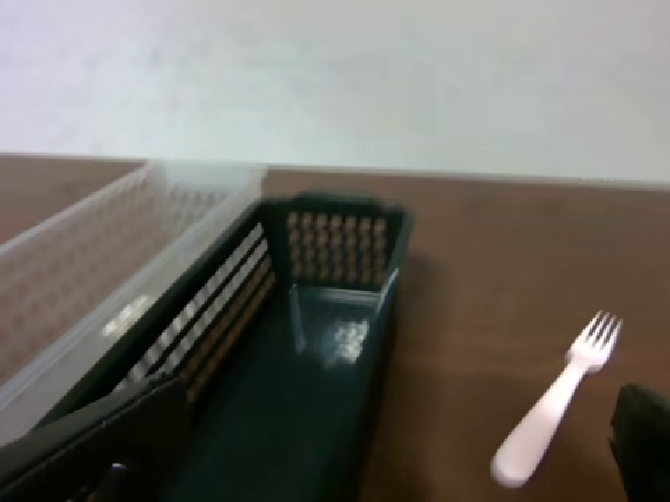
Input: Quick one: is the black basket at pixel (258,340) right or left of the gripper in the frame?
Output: Left.
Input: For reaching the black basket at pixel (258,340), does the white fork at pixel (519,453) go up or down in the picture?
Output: Up.
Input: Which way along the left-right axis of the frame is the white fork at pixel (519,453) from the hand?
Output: Right.
